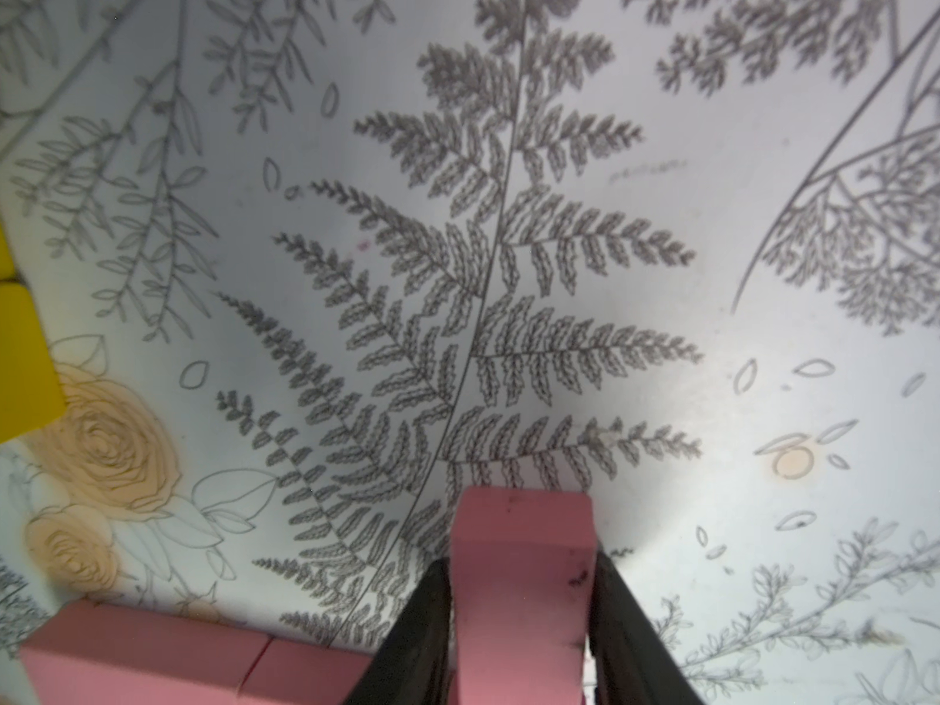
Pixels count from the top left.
In the camera's view, should the gripper head left or right to get from the matte pink brick at (300, 674) to the pink block at (523, 534)?
Right
Looking from the camera, where would a wedge on the matte pink brick at (300, 674) stop it from drifting sideways into the pink block at (523, 534), right or left?
Right
